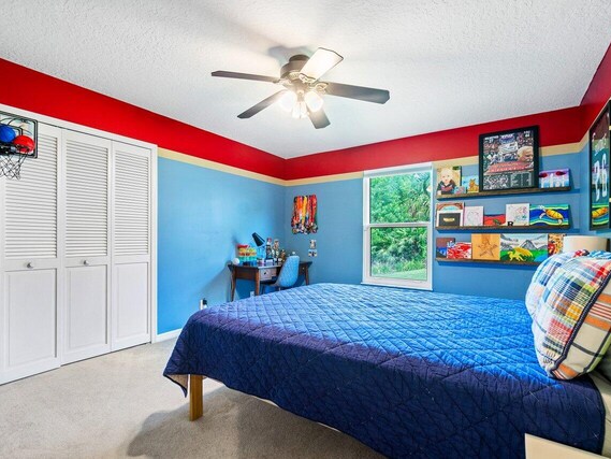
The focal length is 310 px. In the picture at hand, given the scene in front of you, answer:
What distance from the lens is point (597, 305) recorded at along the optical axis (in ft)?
3.32

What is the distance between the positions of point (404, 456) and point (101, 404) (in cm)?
200

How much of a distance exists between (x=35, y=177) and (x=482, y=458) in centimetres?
336

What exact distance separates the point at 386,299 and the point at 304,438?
3.44 feet

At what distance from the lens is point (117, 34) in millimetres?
2064

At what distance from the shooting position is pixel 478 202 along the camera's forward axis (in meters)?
3.48

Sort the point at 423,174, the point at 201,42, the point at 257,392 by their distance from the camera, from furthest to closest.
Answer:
the point at 423,174 > the point at 201,42 > the point at 257,392

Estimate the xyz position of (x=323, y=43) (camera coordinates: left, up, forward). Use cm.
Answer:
(-12, 125, 210)

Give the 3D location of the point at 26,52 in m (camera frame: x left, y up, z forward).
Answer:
(2.01, 1.28, 2.27)

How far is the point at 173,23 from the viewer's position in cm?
194

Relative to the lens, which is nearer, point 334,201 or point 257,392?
point 257,392

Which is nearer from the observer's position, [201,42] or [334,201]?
[201,42]

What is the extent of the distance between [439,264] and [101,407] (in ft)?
11.4

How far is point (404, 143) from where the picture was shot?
13.1 ft

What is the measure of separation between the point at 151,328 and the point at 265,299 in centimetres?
171

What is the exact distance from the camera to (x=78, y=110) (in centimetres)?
277

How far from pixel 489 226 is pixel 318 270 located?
232 cm

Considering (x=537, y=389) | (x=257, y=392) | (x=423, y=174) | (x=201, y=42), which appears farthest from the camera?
(x=423, y=174)

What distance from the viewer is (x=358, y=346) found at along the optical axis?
138 centimetres

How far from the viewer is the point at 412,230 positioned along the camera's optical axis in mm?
4026

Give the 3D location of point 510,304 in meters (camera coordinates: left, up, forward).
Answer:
(-1.45, -0.53, 2.19)

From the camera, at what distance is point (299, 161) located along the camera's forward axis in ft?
16.4

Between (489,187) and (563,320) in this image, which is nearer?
(563,320)
